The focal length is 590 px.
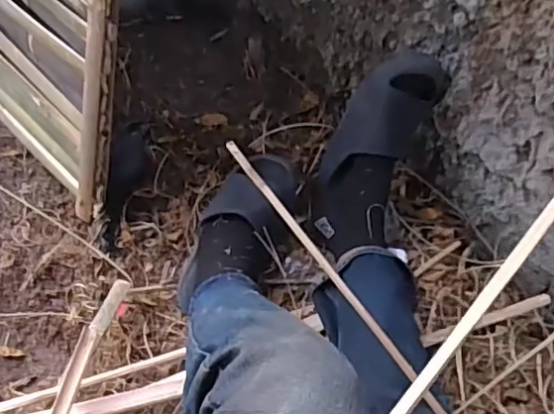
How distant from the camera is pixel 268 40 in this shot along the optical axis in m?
1.138

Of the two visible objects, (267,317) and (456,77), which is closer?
(267,317)

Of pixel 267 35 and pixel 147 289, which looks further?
pixel 267 35

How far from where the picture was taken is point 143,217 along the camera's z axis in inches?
38.75

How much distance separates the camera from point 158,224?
0.972 metres

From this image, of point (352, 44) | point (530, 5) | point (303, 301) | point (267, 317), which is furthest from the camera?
point (352, 44)

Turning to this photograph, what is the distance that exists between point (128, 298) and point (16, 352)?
0.198 metres

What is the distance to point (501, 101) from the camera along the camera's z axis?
0.890m

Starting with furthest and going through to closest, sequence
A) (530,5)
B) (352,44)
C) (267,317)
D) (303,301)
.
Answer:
1. (352,44)
2. (303,301)
3. (530,5)
4. (267,317)

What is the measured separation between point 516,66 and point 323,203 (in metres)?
0.318

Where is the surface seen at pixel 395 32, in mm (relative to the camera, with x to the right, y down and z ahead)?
(173, -257, 974)

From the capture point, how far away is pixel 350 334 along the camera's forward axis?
0.799 m

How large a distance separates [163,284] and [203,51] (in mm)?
469

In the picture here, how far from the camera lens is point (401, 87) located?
90.1cm

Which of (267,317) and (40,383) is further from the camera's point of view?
(40,383)

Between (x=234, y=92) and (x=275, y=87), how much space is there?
0.241 feet

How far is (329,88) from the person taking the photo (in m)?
1.107

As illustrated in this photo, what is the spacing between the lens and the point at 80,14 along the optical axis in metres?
0.815

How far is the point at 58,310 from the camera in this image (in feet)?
2.953

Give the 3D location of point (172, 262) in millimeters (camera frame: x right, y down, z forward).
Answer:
(-170, 92, 934)

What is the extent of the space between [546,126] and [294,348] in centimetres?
62.2

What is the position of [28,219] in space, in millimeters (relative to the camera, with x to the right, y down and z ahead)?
(-429, 22, 978)

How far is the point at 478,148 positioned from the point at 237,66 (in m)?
0.445
